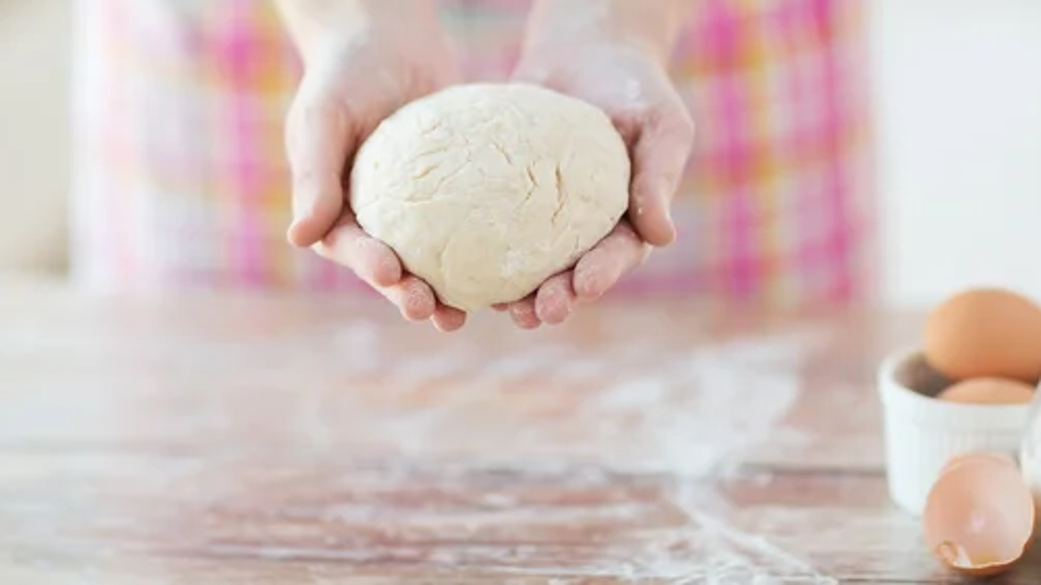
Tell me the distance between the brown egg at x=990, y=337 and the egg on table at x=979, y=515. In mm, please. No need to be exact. 99 mm
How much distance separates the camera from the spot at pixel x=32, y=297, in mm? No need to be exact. 1445 mm
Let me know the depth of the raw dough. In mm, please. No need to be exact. 1124 mm
